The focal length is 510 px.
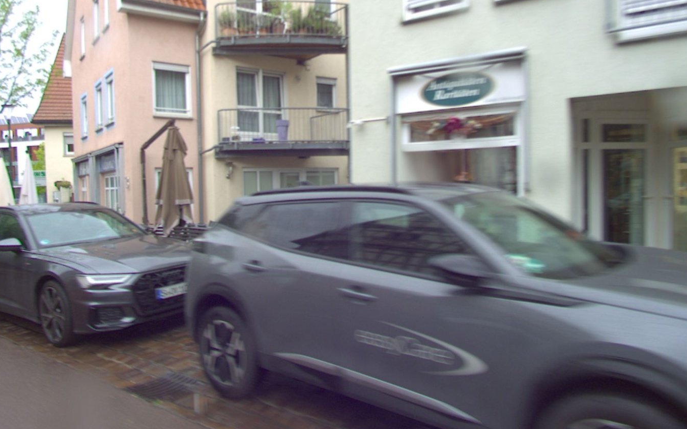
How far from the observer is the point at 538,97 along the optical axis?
674cm

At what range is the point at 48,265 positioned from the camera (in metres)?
5.07

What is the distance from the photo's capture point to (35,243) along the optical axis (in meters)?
5.57

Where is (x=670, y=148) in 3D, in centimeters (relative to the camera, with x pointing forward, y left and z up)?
(808, -492, 98)

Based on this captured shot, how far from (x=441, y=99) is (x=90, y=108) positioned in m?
13.6

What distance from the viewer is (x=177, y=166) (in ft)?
37.0

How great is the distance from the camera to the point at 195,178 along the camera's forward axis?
13823 mm

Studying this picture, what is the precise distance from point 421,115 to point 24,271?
555 centimetres

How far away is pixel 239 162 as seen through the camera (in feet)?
46.0

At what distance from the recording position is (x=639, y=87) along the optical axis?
6.19 metres

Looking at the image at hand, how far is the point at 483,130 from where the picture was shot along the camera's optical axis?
23.6ft

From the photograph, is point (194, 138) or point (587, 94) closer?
point (587, 94)

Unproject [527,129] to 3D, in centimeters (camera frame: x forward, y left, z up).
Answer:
(678, -237, 107)

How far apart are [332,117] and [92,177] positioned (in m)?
7.90

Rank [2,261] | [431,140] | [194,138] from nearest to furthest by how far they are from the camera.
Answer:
[2,261] → [431,140] → [194,138]

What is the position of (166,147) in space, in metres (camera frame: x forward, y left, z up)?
(13.27, 4.77, 1.77)

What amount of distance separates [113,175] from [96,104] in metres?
3.00

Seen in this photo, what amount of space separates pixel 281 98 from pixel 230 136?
2.38m

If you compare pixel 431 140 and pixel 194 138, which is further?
pixel 194 138

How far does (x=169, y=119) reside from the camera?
1333cm

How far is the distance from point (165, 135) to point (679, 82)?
941cm

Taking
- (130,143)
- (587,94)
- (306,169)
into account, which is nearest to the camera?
(587,94)

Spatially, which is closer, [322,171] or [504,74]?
[504,74]
